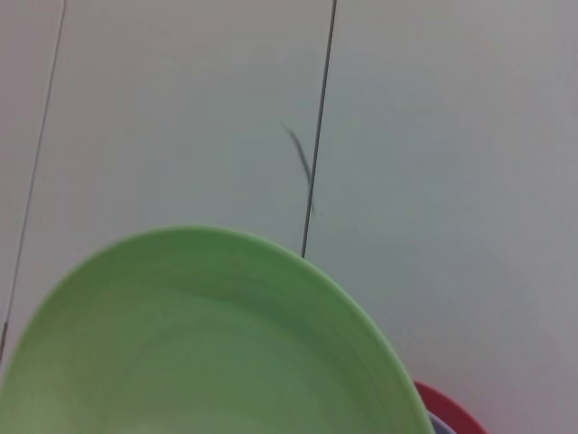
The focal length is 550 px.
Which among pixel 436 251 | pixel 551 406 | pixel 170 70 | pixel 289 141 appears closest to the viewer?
pixel 551 406

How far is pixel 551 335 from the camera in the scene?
0.412m

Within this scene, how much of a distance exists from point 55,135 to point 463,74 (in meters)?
0.490

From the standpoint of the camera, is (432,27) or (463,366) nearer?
(463,366)

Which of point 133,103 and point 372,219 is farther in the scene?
point 133,103

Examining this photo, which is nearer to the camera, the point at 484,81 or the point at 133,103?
the point at 484,81

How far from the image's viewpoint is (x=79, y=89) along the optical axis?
677 millimetres

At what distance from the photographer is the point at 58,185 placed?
2.195ft

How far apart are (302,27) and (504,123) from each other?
222 mm

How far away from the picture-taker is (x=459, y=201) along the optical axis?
457 millimetres

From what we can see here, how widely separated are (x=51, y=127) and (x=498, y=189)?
21.06 inches

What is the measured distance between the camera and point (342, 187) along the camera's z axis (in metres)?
0.503

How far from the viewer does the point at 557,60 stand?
1.429ft

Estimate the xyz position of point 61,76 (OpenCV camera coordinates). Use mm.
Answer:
(-293, -178, 694)

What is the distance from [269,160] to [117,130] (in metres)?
0.209

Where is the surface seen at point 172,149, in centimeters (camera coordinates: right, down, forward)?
(-13.3, -7.5, 59.8)

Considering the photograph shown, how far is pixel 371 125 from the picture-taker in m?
0.499

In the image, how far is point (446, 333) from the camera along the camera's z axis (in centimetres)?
44.4

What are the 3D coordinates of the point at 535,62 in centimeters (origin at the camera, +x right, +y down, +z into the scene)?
(19.2, -12.5, 44.3)

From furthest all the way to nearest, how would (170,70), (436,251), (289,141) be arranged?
(170,70) > (289,141) > (436,251)

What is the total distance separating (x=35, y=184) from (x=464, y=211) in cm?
52.0

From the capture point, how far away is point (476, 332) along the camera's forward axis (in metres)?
0.435

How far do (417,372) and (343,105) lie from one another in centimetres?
24.7
